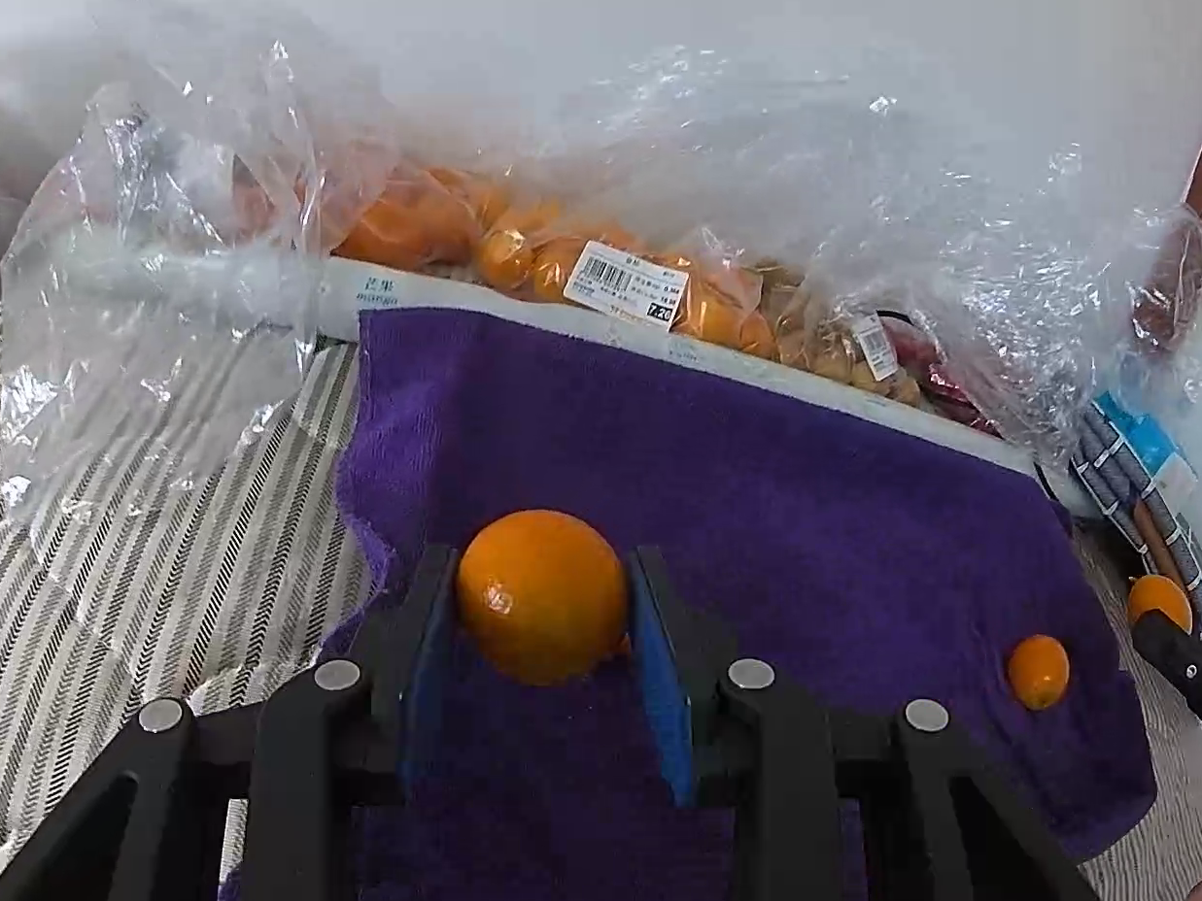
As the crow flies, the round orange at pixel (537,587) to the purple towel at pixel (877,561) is 7.4in.
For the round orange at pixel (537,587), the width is 1.2in.
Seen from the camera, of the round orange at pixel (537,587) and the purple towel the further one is the purple towel.
